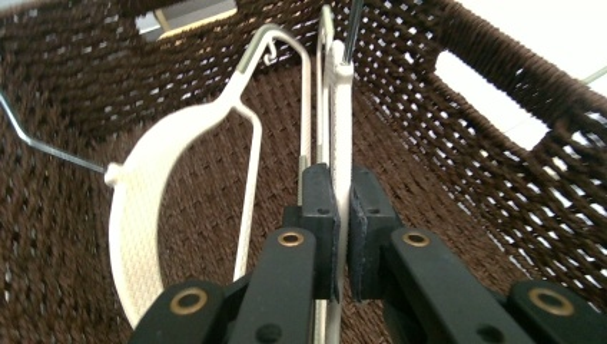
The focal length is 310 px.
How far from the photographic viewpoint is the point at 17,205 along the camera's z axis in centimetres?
15.6

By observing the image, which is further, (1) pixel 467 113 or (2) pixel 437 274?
(1) pixel 467 113

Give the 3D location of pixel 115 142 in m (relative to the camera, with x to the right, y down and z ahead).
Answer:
(-0.167, -0.025, 0.275)

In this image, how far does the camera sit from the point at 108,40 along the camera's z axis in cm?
22.7

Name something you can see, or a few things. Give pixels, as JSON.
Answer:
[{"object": "hanger", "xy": [337, 108]}]

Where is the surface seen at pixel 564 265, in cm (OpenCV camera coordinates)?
(15.4, 5.5, 18.0)

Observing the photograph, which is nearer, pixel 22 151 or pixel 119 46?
pixel 22 151

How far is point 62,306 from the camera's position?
0.158 meters

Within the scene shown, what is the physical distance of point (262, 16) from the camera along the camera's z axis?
0.890 ft

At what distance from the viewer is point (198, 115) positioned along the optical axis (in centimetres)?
16.7

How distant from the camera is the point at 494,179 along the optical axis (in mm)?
200

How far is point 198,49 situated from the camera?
0.870 feet

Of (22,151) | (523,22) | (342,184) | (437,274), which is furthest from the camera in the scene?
(523,22)

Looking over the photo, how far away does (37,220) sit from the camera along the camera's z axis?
16.6 centimetres

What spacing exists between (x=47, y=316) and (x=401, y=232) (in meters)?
0.170

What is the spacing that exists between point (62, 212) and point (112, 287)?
0.061m

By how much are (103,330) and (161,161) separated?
0.404ft

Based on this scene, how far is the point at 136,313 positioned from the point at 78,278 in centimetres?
11.3
